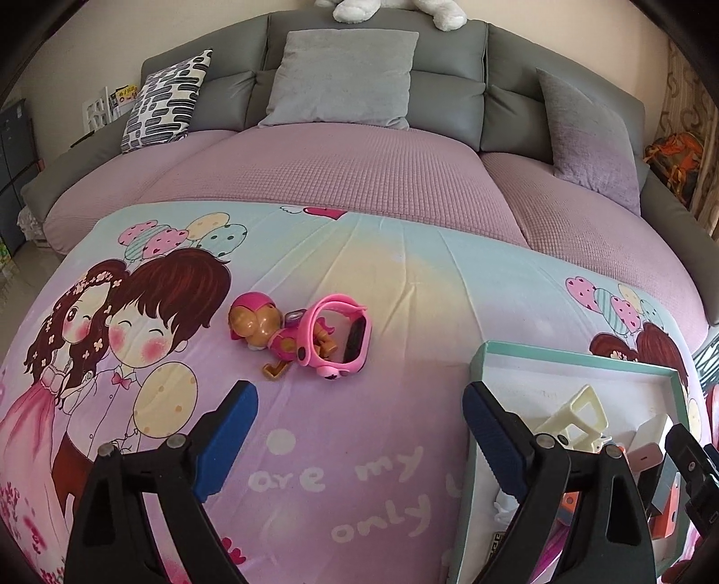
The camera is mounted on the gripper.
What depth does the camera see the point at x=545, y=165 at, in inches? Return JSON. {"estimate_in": 23.1}
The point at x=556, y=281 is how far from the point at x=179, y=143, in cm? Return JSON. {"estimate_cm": 102.9}
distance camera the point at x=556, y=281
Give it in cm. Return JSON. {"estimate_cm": 25.9}
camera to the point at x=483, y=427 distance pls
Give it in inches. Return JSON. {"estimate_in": 3.6}
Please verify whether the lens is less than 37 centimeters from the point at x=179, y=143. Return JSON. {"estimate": false}
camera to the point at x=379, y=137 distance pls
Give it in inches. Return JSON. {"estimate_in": 20.8}
